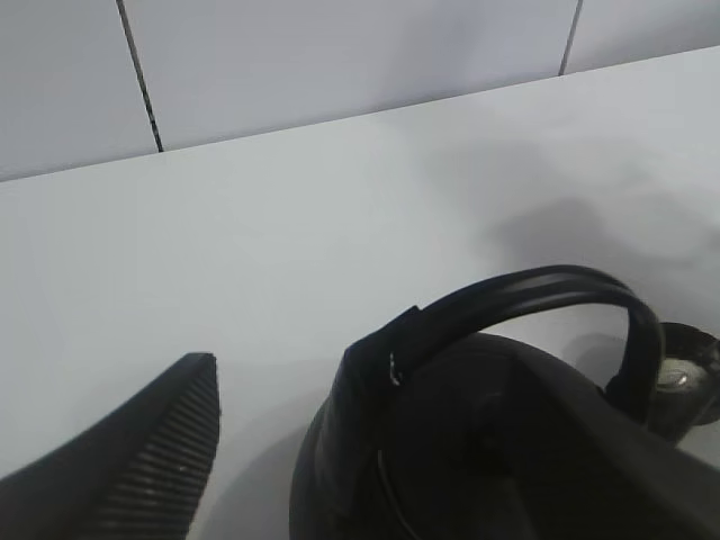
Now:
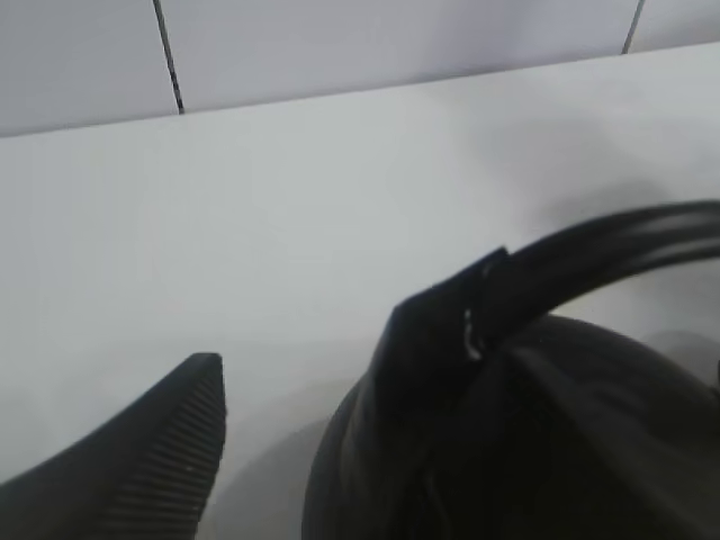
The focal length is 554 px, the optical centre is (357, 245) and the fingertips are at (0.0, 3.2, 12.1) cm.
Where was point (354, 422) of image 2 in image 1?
[323, 431]
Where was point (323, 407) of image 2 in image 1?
[303, 416]
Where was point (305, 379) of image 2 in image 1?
[287, 393]
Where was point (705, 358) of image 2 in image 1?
[616, 355]
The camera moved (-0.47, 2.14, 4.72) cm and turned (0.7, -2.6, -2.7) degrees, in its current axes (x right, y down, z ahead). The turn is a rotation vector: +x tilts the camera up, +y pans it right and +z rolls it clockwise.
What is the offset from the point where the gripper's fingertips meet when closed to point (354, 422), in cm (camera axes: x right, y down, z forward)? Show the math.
In image 1: (323, 431)
Lens distortion: small
With the camera's turn undone = (323, 431) rotated by (-0.7, 2.6, 2.7) degrees = (339, 437)
Disparity in x = 339 - 354 = -15 px
Pixels from centre = 339 - 357 = -18 px
Depth = (focal length * move right - pixels from centre * move ahead) / disparity = (554 * (-0.47) - (-18) * 4.72) / (-15) = (-260.38 - (-84.96)) / (-15) = -175.42 / (-15) = 11.7 cm
Right of the camera = (x - centre x) * depth / focal length = (354 - 357) * 11.7 / 554 = -0.1 cm
Down from the camera = (y - centre y) * depth / focal length = (422 - 245) * 11.7 / 554 = 3.7 cm
Offset = (right, down, depth) - fingertips = (-0.1, 3.7, 11.7) - (0.0, 3.2, 12.1) = (-0.1, 0.5, -0.4) cm
Is that point where the fingertips would close? yes
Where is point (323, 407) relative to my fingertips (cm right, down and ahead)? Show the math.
In image 1: (303, 416)
Lens distortion: small
With the camera's turn undone = (303, 416) rotated by (-0.7, 2.6, 2.7) degrees = (320, 421)
Disparity in y = 421 - 407 = 14 px
Pixels from centre = 421 - 245 = 176 px
Depth = (focal length * move down - pixels from centre * move ahead) / disparity = (554 * 2.14 - 176 * 4.72) / 14 = (1185.56 - 830.72) / 14 = 354.84 / 14 = 25.3 cm
Right of the camera = (x - centre x) * depth / focal length = (323 - 357) * 25.3 / 554 = -1.6 cm
Down from the camera = (y - centre y) * depth / focal length = (407 - 245) * 25.3 / 554 = 7.4 cm
Offset = (right, down, depth) - fingertips = (-1.6, 7.4, 25.3) - (0.0, 3.2, 12.1) = (-1.6, 4.2, 13.2) cm
Is that point where the fingertips would close? no
